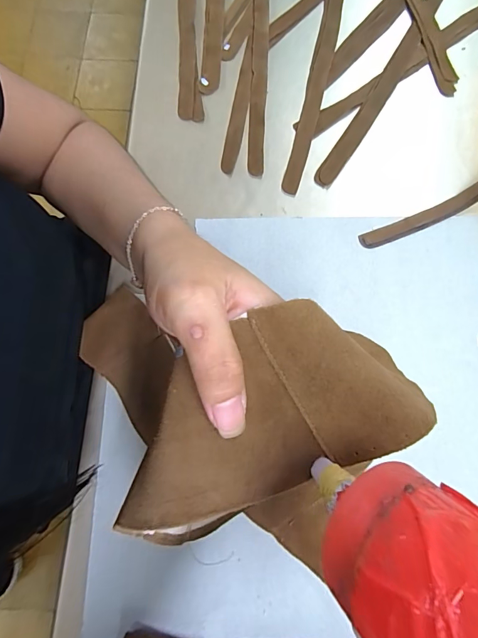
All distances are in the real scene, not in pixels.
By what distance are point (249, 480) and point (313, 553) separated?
0.22m

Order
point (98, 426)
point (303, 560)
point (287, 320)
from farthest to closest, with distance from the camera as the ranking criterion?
point (98, 426), point (303, 560), point (287, 320)

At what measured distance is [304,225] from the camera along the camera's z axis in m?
0.38

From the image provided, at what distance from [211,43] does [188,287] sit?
38.9 centimetres

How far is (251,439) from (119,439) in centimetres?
25.1

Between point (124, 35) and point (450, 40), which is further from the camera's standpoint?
point (124, 35)

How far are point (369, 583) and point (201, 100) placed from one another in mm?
440

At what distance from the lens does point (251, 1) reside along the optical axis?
1.297 ft

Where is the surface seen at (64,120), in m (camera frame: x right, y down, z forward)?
(-0.133, -0.156, 0.289)

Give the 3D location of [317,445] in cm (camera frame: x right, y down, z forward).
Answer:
(3.4, 5.1, 16.5)

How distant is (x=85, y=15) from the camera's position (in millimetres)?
1243

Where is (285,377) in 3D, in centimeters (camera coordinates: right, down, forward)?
(2.1, 2.3, 16.5)

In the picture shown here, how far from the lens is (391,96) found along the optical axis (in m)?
0.37

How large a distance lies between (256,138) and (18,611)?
49.66 inches

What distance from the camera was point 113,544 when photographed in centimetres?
38.2

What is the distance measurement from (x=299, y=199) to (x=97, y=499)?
335 mm

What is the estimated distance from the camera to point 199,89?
399 millimetres

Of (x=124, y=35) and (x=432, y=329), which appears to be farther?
(x=124, y=35)

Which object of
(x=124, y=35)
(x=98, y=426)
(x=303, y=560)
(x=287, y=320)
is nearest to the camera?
(x=287, y=320)

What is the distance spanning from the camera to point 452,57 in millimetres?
364

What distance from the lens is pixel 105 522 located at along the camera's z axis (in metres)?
0.38

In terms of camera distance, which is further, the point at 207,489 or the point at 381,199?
the point at 381,199

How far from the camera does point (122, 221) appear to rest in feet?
0.79
